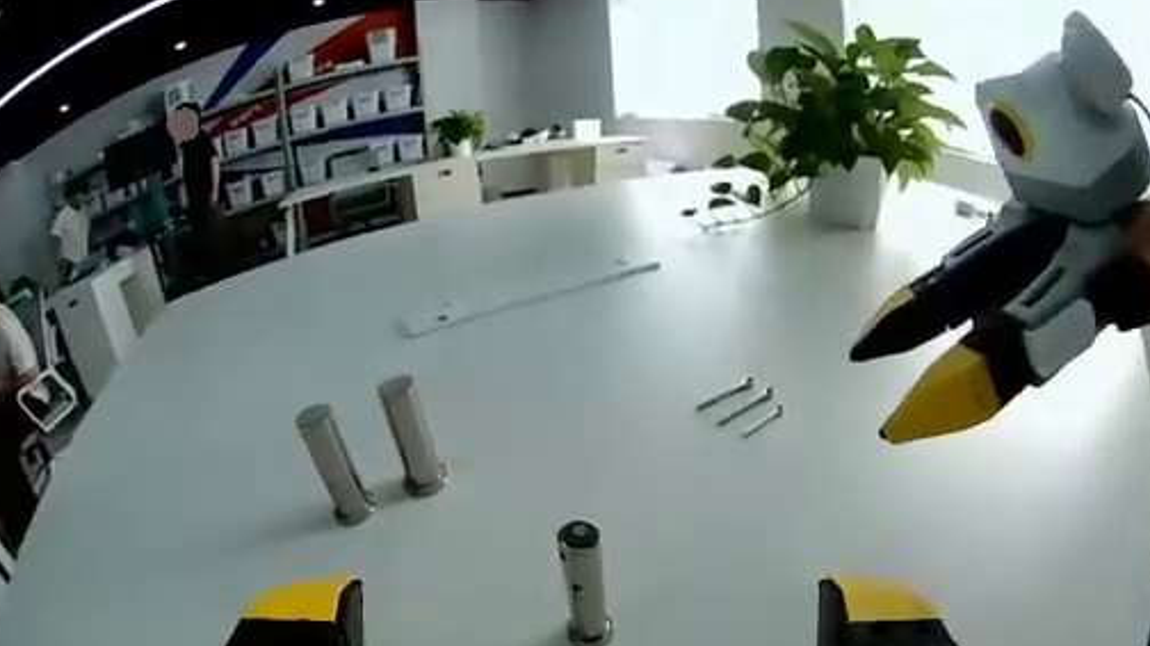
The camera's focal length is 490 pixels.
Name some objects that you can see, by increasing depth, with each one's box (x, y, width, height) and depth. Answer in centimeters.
silver metal cylinder: [297, 404, 79, 121]; 20.6 cm
silver metal cylinder: [379, 374, 68, 124]; 24.6 cm
green potted plant: [716, 23, 247, 205]; 57.1 cm
green potted plant: [431, 110, 55, 45]; 296.4 cm
white storage bin: [290, 103, 29, 32]; 385.4 cm
white storage bin: [367, 27, 30, 37]; 392.0 cm
white storage bin: [319, 98, 30, 30]; 398.4 cm
white storage bin: [297, 153, 29, 32]; 413.3 cm

